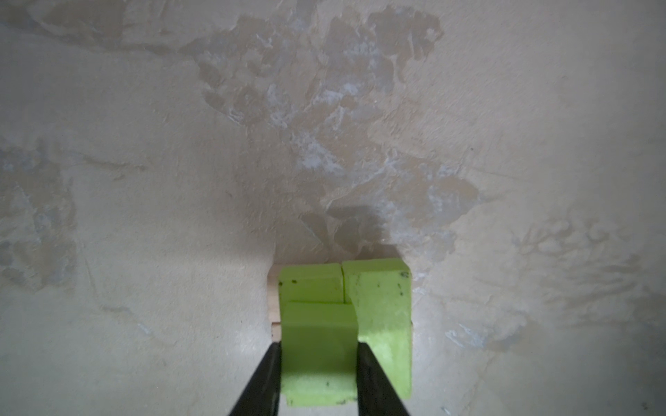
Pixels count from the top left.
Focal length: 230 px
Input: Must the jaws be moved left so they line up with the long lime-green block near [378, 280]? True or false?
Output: False.
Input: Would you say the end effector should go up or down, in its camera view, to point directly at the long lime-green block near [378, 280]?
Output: Up.
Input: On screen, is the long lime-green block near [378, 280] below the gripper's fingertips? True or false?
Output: False.
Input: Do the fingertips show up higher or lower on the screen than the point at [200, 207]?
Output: Lower.
